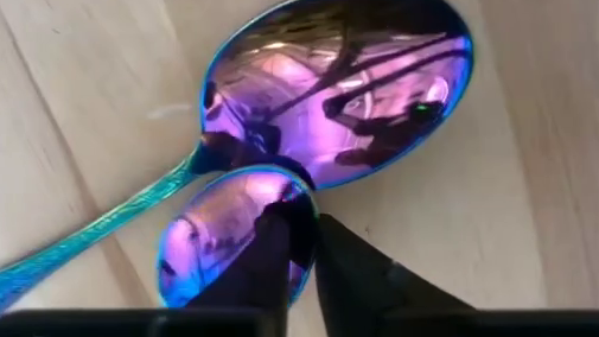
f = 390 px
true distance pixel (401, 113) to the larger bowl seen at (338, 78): 1.6 centimetres
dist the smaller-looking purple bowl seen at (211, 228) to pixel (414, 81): 6.0 centimetres
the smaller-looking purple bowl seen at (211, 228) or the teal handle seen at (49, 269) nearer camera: The smaller-looking purple bowl
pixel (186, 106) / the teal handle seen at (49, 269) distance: 7.8 centimetres
